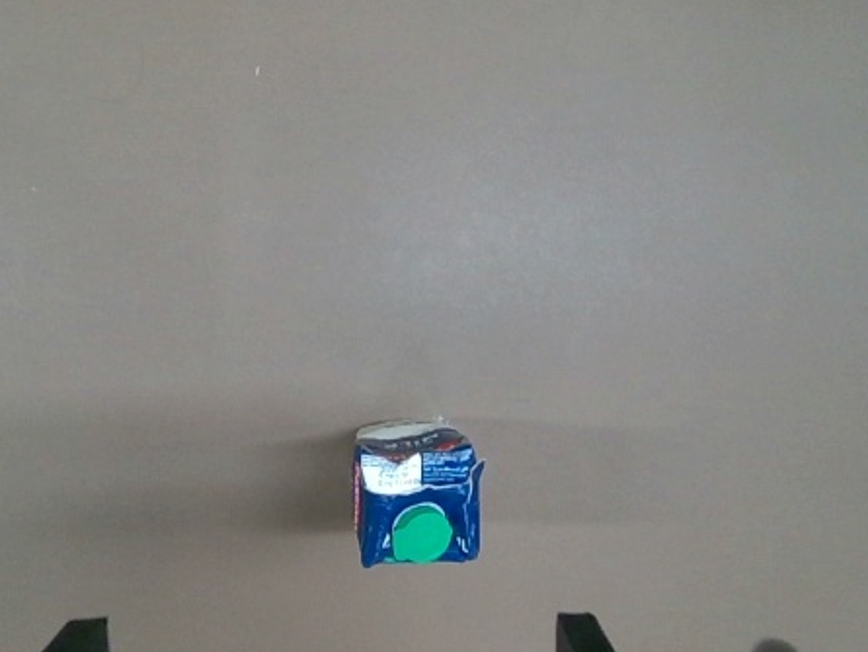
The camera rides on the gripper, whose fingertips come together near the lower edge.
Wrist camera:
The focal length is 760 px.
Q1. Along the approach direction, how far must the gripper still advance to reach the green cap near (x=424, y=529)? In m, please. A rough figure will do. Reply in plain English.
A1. The approach depth from the fingertips to the green cap near (x=424, y=529) is about 0.25 meters.

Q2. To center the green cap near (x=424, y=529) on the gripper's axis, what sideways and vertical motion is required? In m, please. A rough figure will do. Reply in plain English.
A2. To center the green cap near (x=424, y=529) on the tool axis, the gripper moves 0.04 meters right and 0.07 meters down.

